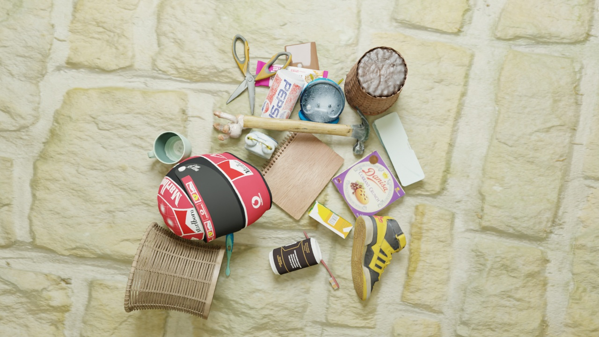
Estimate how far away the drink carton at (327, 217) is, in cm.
115.9
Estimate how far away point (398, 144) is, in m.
1.12
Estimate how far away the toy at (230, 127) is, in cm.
115.3
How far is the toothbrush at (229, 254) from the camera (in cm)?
118.9
